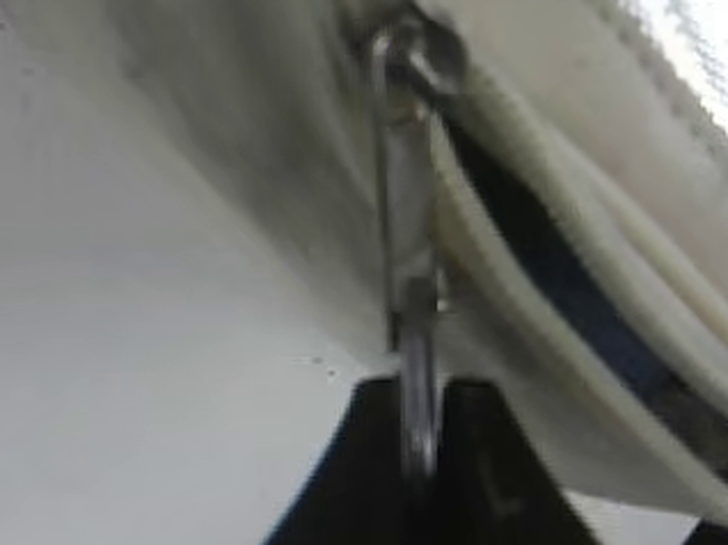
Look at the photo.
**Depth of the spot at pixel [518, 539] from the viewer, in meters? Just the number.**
0.088

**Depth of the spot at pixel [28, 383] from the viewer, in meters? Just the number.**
0.232

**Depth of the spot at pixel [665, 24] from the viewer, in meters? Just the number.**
0.113

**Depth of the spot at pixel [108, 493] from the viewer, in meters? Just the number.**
0.243

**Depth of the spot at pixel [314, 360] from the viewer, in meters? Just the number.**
0.258

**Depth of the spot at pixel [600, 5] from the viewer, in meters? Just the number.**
0.109

